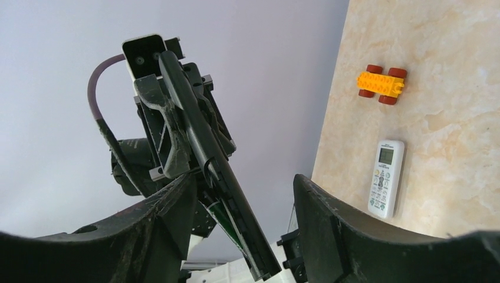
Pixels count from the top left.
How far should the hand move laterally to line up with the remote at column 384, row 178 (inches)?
right by 9.1
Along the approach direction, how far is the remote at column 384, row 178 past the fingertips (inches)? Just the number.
5.9
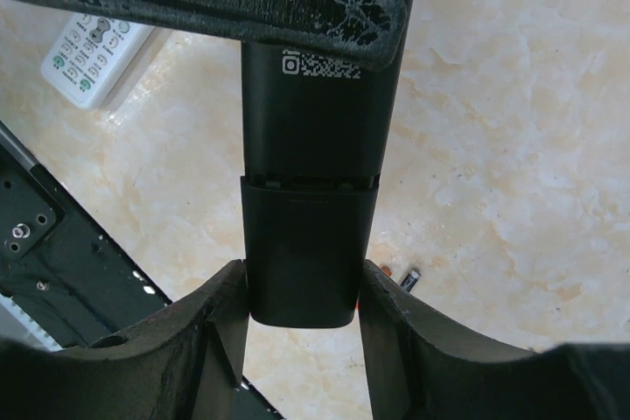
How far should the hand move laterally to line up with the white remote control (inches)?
left by 6.1
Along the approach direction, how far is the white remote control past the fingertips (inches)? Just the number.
7.6
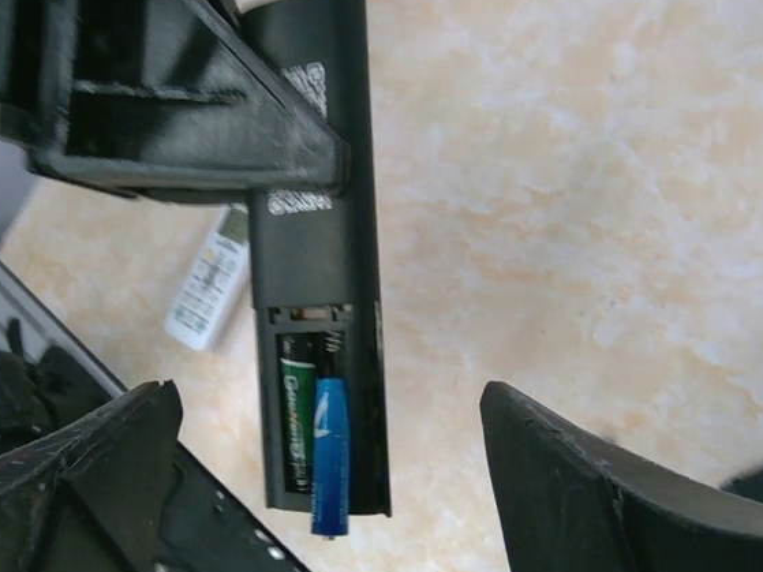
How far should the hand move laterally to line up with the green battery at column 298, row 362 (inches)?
left by 0.3
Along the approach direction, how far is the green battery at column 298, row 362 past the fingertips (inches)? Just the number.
0.7
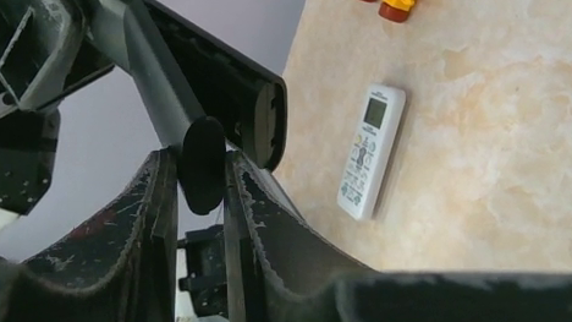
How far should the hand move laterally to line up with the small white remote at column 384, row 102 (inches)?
right by 6.5
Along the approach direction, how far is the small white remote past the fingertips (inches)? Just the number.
9.1
